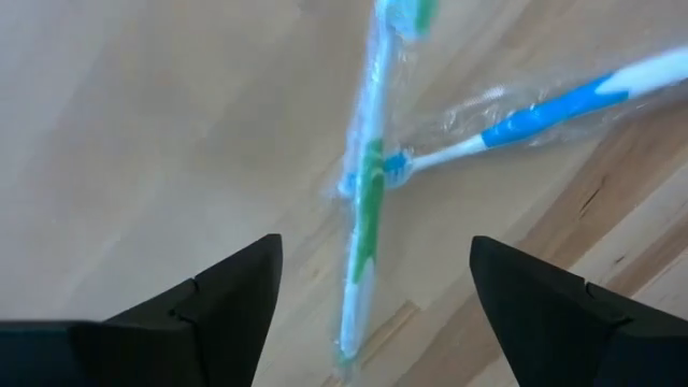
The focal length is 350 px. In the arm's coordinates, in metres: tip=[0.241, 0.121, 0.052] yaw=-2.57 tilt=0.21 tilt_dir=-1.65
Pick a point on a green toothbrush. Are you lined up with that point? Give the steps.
Green toothbrush: at (366, 204)
Where the gripper would land: (361, 228)
Offset right in the picture ≈ 0.002 m
Offset up in the picture ≈ 0.011 m
Picture right, in the arm's axes = (cos(yaw), sin(yaw)) = (cos(-2.57), sin(-2.57)) = (-0.841, -0.541)
Picture up, in the arm's axes = (-sin(yaw), cos(yaw)) = (0.541, -0.841)
Move = offset right · picture right + offset up · picture up = 0.002 · (-0.841, -0.541) + 0.011 · (0.541, -0.841) = (0.004, -0.010) m
New position = tip + move = (0.241, 0.121) + (0.004, -0.010) = (0.245, 0.111) m
Length of the move = √(0.004² + (-0.010)²) = 0.011 m
Lined up (within 0.02 m)? 0.011 < 0.02, so yes
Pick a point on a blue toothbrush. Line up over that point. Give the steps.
Blue toothbrush: at (538, 112)
Where the gripper would land: (361, 228)
Offset right in the picture ≈ 0.077 m
Offset up in the picture ≈ 0.047 m
Picture right, in the arm's axes = (cos(yaw), sin(yaw)) = (cos(-2.57), sin(-2.57)) = (-0.841, -0.541)
Picture up, in the arm's axes = (-sin(yaw), cos(yaw)) = (0.541, -0.841)
Move = offset right · picture right + offset up · picture up = 0.077 · (-0.841, -0.541) + 0.047 · (0.541, -0.841) = (-0.039, -0.081) m
New position = tip + move = (0.241, 0.121) + (-0.039, -0.081) = (0.202, 0.040) m
Length of the move = √((-0.039)² + (-0.081)²) = 0.090 m
Already lined up (within 0.02 m)? 0.090 ≥ 0.02, so no
